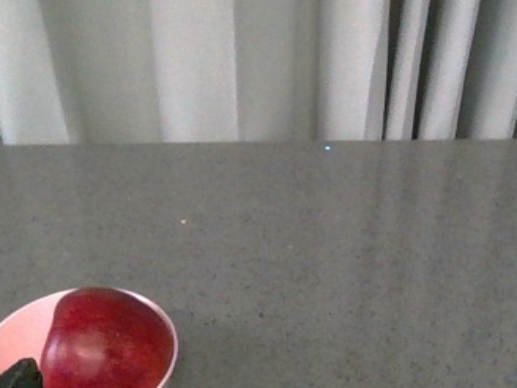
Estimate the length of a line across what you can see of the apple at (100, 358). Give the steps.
Actual size ≈ 6.8 cm
Opposite edges: (46, 340), (161, 379)
Size in pixels = √((161 − 46)² + (379 − 340)²) = 121 px
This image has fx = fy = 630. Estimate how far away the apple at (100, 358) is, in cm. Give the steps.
Depth = focal length × actual size / size in pixels = 630 × 6.8 / 121 = 35.4 cm
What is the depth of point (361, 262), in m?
0.533
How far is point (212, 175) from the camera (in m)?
0.675
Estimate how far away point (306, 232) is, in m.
0.572
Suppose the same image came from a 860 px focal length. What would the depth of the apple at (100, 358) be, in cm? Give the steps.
Depth = focal length × actual size / size in pixels = 860 × 6.8 / 121 = 48.3 cm
